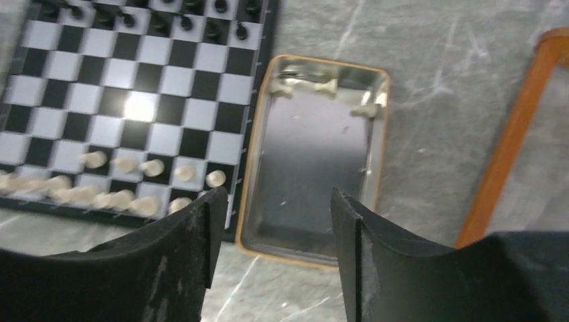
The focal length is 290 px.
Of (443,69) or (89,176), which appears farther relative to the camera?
(443,69)

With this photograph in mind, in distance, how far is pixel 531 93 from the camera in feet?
1.000

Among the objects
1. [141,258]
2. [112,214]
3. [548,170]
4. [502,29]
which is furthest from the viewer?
[502,29]

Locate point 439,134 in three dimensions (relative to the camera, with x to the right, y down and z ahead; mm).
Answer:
(167, -28, 323)

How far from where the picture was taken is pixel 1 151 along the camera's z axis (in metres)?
0.300

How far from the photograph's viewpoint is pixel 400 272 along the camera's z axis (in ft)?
0.213

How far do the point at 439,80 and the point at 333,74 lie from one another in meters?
0.129

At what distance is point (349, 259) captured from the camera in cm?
12.2

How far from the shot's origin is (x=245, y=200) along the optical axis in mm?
273

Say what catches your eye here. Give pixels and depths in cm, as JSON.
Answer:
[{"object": "metal tray", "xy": [309, 174], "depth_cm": 31.2}, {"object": "board", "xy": [168, 73], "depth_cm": 31.3}]

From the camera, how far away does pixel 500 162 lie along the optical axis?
11.61 inches

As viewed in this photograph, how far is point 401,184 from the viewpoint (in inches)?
12.37

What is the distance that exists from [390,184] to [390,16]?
0.199 m

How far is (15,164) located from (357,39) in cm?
39.4

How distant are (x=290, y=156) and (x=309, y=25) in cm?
15.8

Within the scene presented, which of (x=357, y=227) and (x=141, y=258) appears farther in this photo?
(x=357, y=227)

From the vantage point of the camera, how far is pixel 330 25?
0.341 metres

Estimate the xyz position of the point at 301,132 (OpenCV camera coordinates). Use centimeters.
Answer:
(1.3, -3.0, 31.9)
